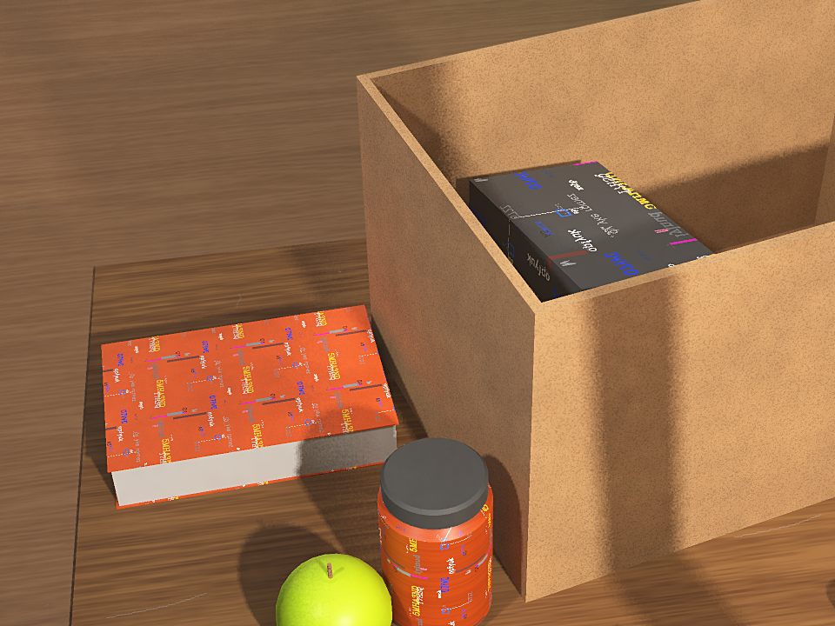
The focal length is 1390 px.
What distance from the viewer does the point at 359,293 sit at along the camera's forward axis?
3.464 feet

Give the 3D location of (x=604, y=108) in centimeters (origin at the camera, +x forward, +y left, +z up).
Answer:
(95.4, -12.8, 14.1)

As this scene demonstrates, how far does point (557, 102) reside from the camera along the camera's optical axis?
93.6 centimetres

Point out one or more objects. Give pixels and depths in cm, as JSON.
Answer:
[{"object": "book", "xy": [244, 406], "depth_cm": 91.0}]

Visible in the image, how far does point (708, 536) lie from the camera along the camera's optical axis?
33.51 inches

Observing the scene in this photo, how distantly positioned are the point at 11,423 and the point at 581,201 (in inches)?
46.67

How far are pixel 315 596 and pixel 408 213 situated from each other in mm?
237

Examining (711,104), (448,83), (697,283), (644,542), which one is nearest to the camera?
(697,283)

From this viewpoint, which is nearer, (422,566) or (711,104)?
(422,566)

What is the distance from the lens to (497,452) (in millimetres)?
797

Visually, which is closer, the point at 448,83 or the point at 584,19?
the point at 448,83

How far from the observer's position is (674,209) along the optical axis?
1.036 meters

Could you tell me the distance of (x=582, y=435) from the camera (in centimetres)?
75.0

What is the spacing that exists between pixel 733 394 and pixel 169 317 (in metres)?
0.450

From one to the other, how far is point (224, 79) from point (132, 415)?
1.744 metres

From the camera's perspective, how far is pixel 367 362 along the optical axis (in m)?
0.941

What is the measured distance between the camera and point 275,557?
85.3 cm

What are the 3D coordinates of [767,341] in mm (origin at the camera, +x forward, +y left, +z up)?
(762, -193, -16)
